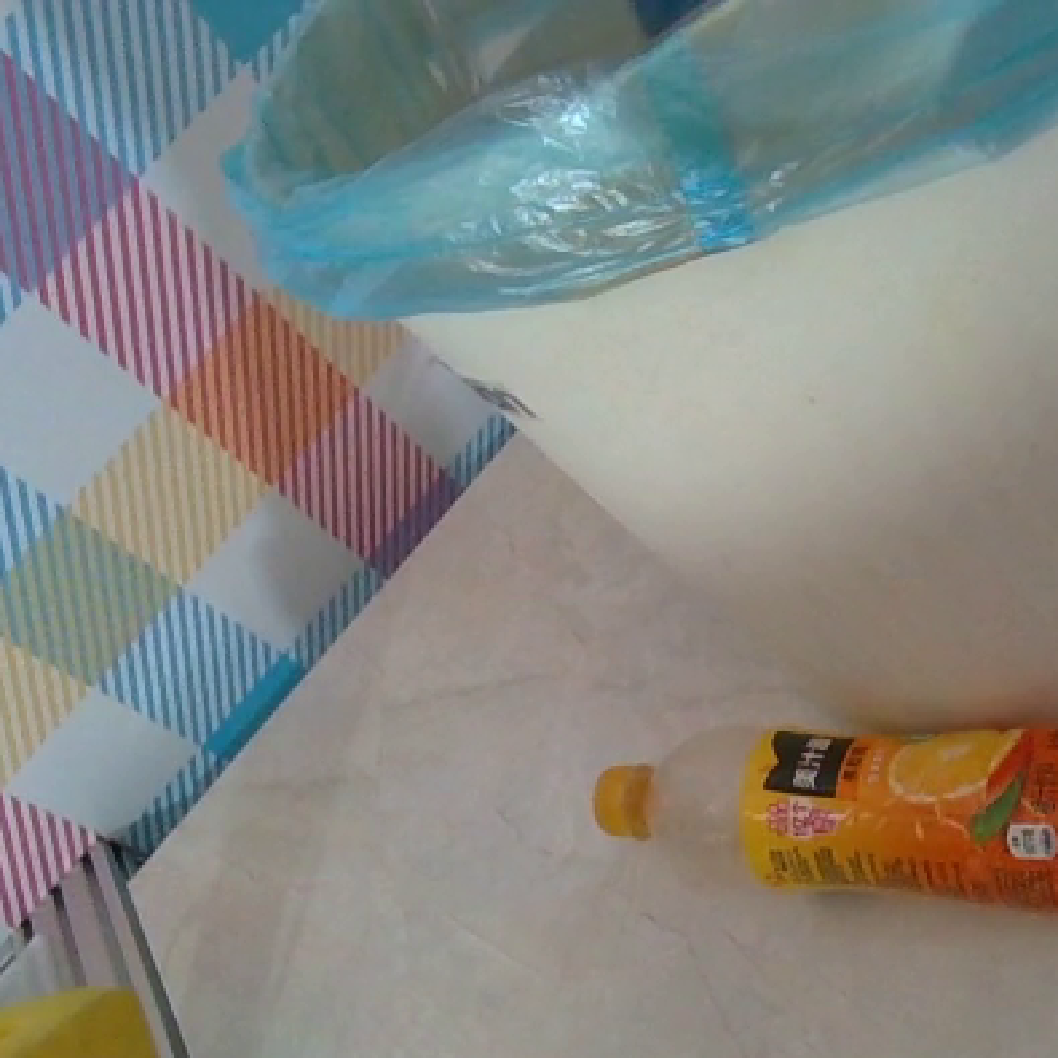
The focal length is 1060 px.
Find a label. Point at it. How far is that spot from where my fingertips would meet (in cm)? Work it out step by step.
Where the fingertips would meet: at (679, 1043), depth ≈ 9.3 cm
Label: at (957, 815), depth ≈ 33.7 cm
Forward = object depth - fingertip depth = 33.7 - 9.3 = 24.4 cm
Right of the fingertips ≈ 9.3 cm
Down from the fingertips ≈ 1.9 cm
Distance = √(forward² + right² + down²) = √(24.4² + 9.3² + 1.9²) = 26.2 cm
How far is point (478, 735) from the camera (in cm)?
57.0
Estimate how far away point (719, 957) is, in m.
0.422
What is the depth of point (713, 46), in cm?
17.1
